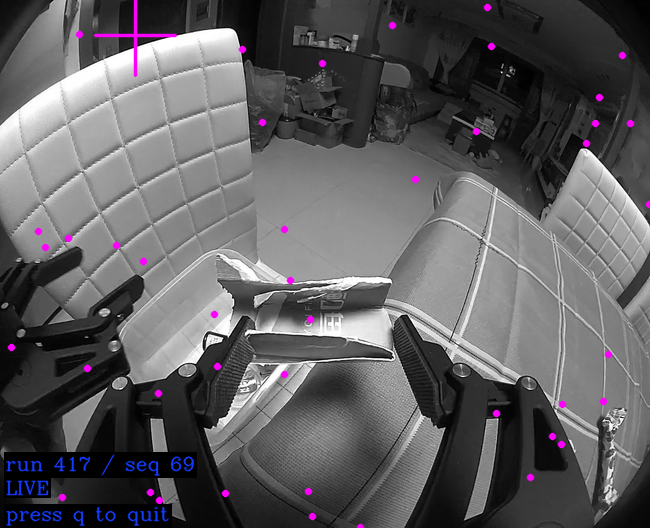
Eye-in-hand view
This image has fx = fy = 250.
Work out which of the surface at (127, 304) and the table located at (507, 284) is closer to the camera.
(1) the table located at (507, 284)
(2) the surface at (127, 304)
2
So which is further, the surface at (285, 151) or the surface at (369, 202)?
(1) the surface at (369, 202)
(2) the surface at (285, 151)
2
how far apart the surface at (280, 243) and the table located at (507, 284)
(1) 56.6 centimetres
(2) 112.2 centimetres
2
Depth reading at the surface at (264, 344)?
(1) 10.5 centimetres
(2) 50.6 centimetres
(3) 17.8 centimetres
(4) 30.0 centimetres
1
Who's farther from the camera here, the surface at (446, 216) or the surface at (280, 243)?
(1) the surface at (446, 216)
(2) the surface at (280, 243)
2
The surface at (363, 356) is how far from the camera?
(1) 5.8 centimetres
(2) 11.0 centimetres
2
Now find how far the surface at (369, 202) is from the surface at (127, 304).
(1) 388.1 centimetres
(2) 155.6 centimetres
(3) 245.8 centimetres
2
